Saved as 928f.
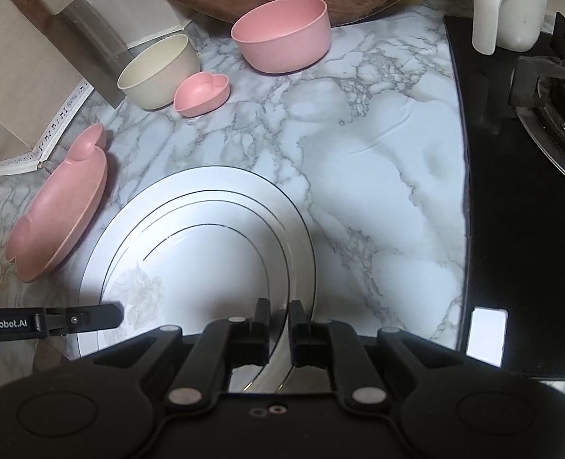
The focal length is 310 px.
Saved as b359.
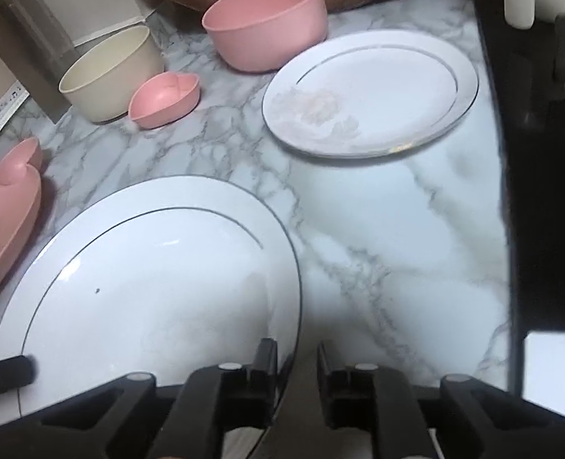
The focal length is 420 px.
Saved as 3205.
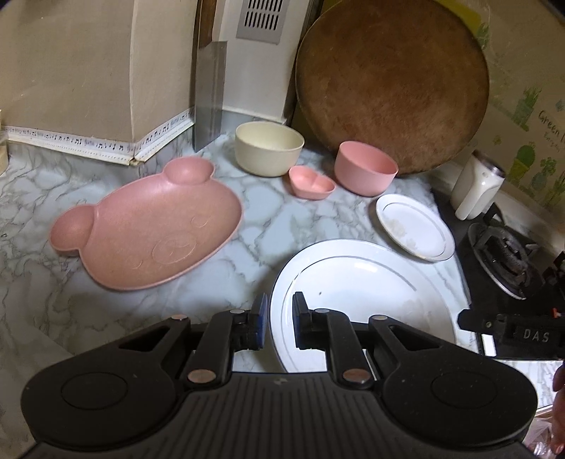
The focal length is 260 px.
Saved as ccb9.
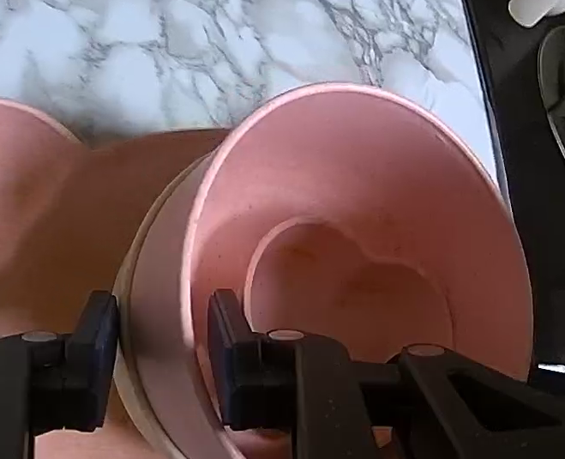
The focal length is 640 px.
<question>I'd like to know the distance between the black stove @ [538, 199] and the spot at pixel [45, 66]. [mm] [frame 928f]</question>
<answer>597 millimeters</answer>
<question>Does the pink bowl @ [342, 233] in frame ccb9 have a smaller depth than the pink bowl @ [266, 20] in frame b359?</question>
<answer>Yes</answer>
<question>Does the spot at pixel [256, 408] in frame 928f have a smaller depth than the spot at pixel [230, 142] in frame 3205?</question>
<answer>Yes</answer>
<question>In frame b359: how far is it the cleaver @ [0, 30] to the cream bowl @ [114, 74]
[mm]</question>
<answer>199 millimeters</answer>
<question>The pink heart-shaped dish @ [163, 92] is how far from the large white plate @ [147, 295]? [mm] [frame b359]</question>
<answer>233 millimeters</answer>
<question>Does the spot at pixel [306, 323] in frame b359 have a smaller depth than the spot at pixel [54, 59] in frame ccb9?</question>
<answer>Yes</answer>
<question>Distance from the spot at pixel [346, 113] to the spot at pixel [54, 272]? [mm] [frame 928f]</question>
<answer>379 millimeters</answer>
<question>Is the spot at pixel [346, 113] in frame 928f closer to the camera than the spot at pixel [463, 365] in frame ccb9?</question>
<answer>No</answer>
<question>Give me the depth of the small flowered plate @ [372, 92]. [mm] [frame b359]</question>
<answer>294 millimeters</answer>
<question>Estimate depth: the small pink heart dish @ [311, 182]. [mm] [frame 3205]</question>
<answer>426 millimeters</answer>
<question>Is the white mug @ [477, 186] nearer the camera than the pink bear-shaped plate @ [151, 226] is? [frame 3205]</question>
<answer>No</answer>
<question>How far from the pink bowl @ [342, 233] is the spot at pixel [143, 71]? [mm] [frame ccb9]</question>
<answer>167 millimeters</answer>
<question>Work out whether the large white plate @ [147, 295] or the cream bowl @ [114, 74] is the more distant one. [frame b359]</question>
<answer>The cream bowl</answer>
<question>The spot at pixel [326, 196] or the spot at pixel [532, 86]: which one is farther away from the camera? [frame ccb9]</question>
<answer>The spot at pixel [532, 86]</answer>
